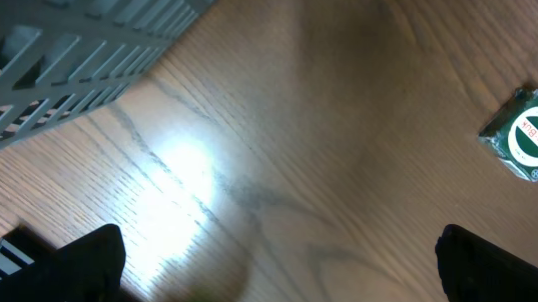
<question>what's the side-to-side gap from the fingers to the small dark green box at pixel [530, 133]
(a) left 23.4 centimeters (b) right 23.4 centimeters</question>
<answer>(b)</answer>
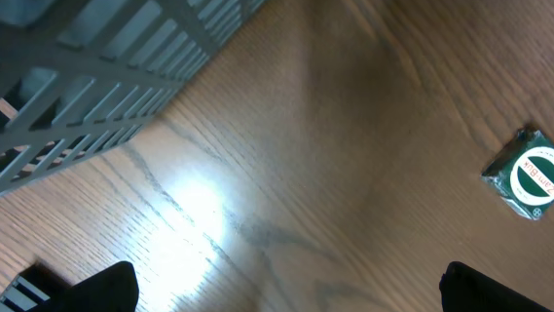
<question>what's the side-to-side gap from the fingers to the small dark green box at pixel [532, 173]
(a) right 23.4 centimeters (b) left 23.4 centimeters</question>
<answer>(a)</answer>
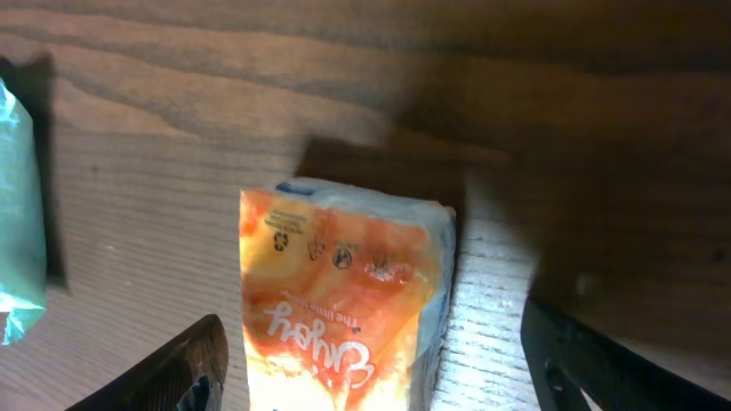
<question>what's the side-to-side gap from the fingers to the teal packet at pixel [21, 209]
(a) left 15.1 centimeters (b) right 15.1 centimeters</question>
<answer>(a)</answer>
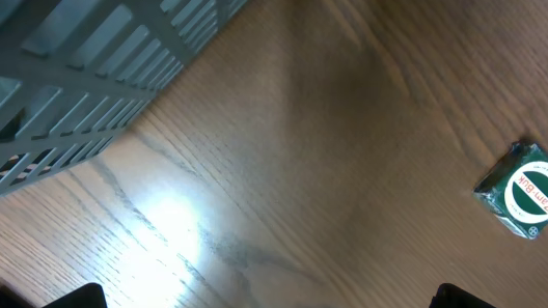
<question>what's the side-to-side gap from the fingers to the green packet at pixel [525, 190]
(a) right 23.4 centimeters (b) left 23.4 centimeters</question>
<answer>(a)</answer>
